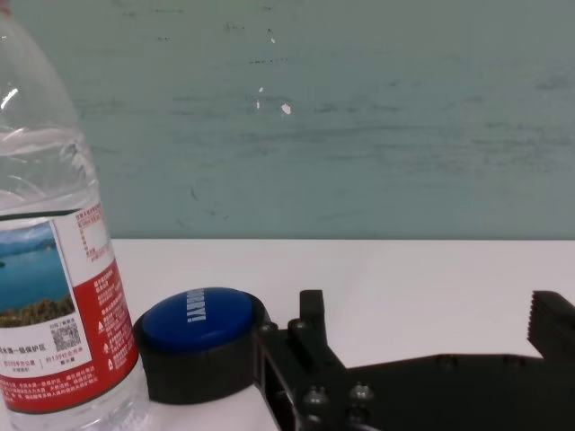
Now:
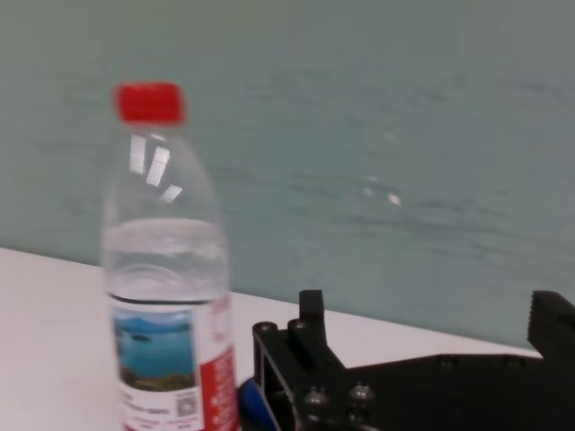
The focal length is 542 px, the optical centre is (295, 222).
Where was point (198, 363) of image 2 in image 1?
[69, 284]
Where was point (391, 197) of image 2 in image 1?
[283, 107]
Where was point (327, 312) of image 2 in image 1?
[231, 240]
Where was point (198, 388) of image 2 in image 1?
[75, 314]
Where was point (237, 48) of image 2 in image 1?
out of view
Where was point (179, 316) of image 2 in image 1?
[36, 231]
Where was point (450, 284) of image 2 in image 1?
[352, 191]
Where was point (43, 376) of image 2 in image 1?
out of view
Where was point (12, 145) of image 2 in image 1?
out of view
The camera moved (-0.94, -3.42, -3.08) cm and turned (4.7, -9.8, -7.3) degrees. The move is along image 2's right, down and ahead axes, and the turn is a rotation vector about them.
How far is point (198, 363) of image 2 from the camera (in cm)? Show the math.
In image 1: (69, 284)
Lens distortion: small
With the camera's turn undone = (69, 284) rotated by (-4.7, 9.8, 7.3) degrees = (161, 303)
Disparity in y = 303 - 363 = -60 px
Pixels from centre = 303 - 222 = 81 px
Depth = (focal length · move down - pixels from centre · move ahead) / disparity = (542 · (-3.42) - 81 · (-3.08)) / (-60) = (-1853.64 - (-249.48)) / (-60) = -1604.16 / (-60) = 26.7 cm
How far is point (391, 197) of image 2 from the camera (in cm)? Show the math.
In image 1: (283, 107)
Lens distortion: small
With the camera's turn undone = (283, 107) rotated by (-4.7, 9.8, 7.3) degrees = (388, 157)
Disparity in y = 157 - 197 = -40 px
Pixels from centre = 157 - 222 = -65 px
Depth = (focal length · move down - pixels from centre · move ahead) / disparity = (542 · (-3.42) - (-65) · (-3.08)) / (-40) = (-1853.64 - 200.2) / (-40) = -2053.84 / (-40) = 51.3 cm
